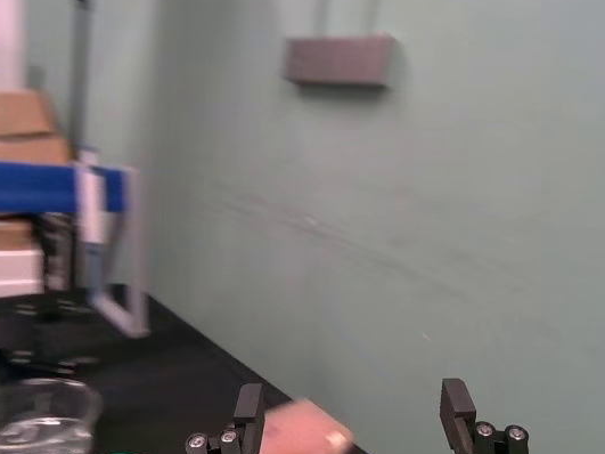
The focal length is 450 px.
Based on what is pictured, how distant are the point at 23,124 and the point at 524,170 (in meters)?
1.766

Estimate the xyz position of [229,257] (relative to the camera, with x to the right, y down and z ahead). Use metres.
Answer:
(-0.197, 0.083, 1.231)

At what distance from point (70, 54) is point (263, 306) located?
61.35 inches

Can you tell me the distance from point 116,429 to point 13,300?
0.436 m

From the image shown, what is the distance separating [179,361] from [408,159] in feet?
1.731

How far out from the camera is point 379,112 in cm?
86.6

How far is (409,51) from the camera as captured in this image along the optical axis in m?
0.813

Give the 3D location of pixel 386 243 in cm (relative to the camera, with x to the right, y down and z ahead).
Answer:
(16.4, 3.2, 86.6)

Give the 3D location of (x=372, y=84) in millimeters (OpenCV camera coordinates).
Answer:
(131, -266, 840)

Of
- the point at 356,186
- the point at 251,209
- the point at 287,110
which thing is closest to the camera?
the point at 356,186

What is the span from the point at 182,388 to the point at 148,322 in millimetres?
223

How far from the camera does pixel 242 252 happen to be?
1.189 m

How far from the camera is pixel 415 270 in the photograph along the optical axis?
823mm

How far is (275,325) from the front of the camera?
111.0cm

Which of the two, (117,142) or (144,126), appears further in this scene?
(117,142)

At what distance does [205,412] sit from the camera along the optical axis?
23.53 inches

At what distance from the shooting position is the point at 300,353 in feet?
3.461

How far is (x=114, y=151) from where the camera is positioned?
1.705 m

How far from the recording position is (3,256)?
167.7 centimetres

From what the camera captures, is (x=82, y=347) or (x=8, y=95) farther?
(x=8, y=95)

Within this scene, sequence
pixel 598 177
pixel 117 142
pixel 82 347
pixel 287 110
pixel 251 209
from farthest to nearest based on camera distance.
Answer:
pixel 117 142 → pixel 251 209 → pixel 287 110 → pixel 82 347 → pixel 598 177

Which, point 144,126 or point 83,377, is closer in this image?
point 83,377

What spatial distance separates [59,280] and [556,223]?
5.641ft
